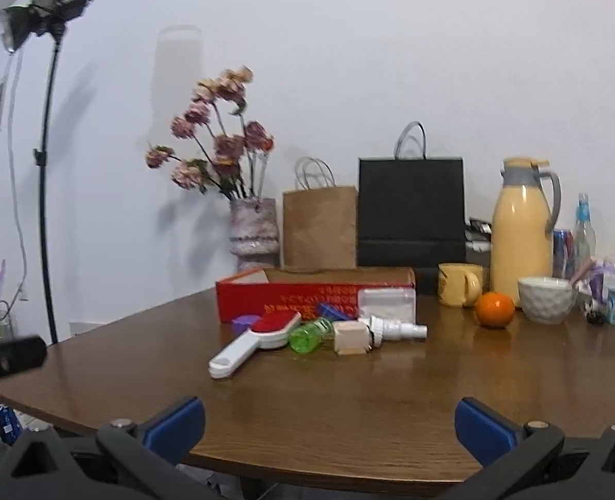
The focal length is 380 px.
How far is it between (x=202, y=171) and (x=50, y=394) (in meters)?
0.745

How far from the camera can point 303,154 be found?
3.420 ft

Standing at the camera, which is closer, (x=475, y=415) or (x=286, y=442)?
(x=475, y=415)

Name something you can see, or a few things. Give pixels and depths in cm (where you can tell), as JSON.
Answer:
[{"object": "white spray bottle", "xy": [395, 330], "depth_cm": 50.6}, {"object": "red cardboard box", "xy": [310, 298], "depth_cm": 60.4}, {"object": "clear plastic case", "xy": [387, 302]}, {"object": "beige block", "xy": [351, 338], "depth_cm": 45.9}, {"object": "green bottle", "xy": [310, 337], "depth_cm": 47.2}, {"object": "red-and-white lint brush", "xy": [255, 342], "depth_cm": 46.5}]

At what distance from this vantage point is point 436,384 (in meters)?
0.356

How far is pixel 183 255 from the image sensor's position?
1175 mm

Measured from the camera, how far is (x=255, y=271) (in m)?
0.811

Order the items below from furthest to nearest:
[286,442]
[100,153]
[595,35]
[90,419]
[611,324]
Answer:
1. [100,153]
2. [595,35]
3. [611,324]
4. [90,419]
5. [286,442]

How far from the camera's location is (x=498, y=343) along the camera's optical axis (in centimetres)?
47.3

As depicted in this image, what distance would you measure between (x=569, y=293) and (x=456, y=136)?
0.539 meters

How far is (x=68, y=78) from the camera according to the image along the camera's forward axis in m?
1.308

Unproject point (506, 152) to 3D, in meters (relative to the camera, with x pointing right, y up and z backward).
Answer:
(0.508, 0.271, -0.887)

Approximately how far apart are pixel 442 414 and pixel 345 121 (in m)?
0.867

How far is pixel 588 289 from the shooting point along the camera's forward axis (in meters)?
0.650

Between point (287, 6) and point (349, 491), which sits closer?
point (349, 491)

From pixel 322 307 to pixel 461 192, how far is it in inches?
19.11

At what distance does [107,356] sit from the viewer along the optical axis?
474mm

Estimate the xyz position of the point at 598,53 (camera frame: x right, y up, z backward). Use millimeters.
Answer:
(815, 623, -772)
